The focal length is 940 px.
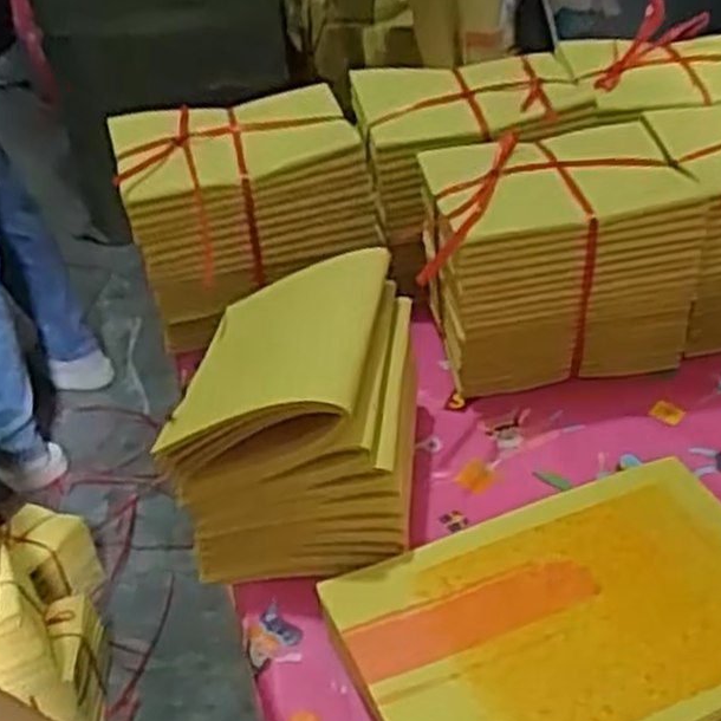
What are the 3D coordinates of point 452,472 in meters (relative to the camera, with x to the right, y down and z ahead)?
(0.058, 0.071, 0.590)

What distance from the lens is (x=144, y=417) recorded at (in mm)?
1845

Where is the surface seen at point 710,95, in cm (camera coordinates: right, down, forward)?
(25.0, -18.7, 68.3)

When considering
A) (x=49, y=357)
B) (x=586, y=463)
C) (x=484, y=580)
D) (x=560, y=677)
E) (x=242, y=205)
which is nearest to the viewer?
(x=560, y=677)

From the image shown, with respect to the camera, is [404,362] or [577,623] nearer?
[577,623]

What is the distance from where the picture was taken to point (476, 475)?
0.586 metres

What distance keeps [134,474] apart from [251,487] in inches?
49.42

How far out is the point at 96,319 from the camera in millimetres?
2121

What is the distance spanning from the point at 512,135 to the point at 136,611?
110.2 cm

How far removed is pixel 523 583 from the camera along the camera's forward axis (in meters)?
0.478

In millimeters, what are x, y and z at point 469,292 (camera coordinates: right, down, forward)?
(69, -41, 598)

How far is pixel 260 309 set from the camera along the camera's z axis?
59.9 cm

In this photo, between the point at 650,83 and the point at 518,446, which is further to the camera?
the point at 650,83

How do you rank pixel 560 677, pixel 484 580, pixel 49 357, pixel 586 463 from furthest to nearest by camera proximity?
pixel 49 357 → pixel 586 463 → pixel 484 580 → pixel 560 677

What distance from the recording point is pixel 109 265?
2286mm

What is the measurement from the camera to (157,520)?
5.508 ft

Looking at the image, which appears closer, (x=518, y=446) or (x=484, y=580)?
(x=484, y=580)

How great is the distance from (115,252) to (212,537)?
188.1cm

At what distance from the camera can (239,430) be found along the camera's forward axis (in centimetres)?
48.9

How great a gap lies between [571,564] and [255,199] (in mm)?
345

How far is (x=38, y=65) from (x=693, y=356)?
7.726ft

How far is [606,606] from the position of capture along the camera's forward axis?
464 mm

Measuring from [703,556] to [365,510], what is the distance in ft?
0.604
